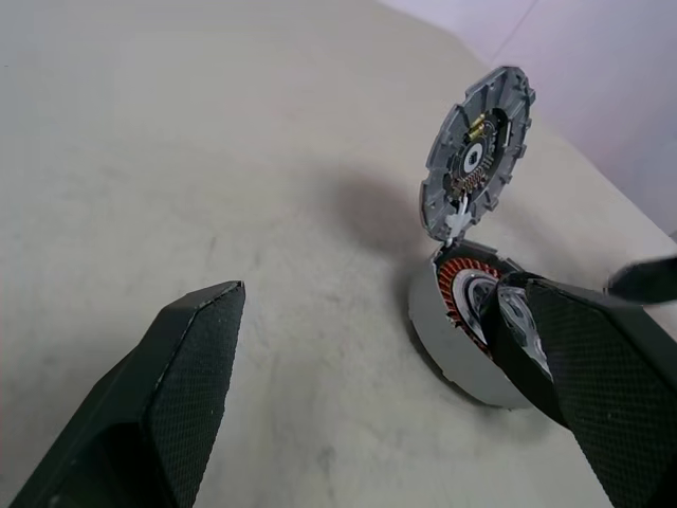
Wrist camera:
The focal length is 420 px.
Verify: the surface at 658,459 has smaller depth from the camera than the surface at 358,346. Answer: Yes.
From the camera's point of view, is the surface at 275,232 more than 27 cm away? Answer: No.
From where this photo was taken, how far away is the surface at 369,485? Round it. Use a full sentence. Answer: The picture puts the surface at 369,485 at a depth of 15 cm.
Can you estimate how far the surface at 337,454 is from the surface at 358,346? Round it. Reply in plain English. Answer: Straight-line distance, the surface at 358,346 to the surface at 337,454: 5 cm.
Kindly provide the distance between the surface at 658,459 and the surface at 5,179. Round it. Use a full sentence. Answer: The distance separating the surface at 658,459 and the surface at 5,179 is roughly 21 cm.
Report the depth value at the surface at 5,179. Round it. Use a full sentence. Answer: In camera coordinates, the surface at 5,179 has a depth of 16 cm.
